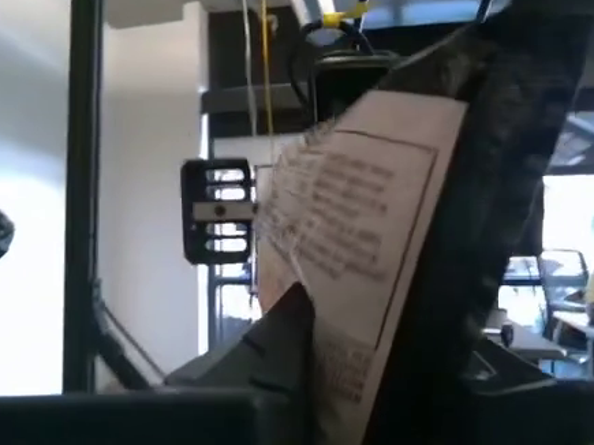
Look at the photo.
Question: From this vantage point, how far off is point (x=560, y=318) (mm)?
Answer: Approximately 2566 mm.

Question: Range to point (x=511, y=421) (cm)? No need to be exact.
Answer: About 5 cm.

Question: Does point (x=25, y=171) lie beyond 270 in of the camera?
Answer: No

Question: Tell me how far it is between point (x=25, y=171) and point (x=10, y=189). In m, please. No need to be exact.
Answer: Straight line: 0.15 m.

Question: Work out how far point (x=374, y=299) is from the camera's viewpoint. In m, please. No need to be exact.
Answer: Approximately 0.07 m.

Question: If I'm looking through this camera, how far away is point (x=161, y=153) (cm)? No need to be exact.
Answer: Looks like 364 cm.

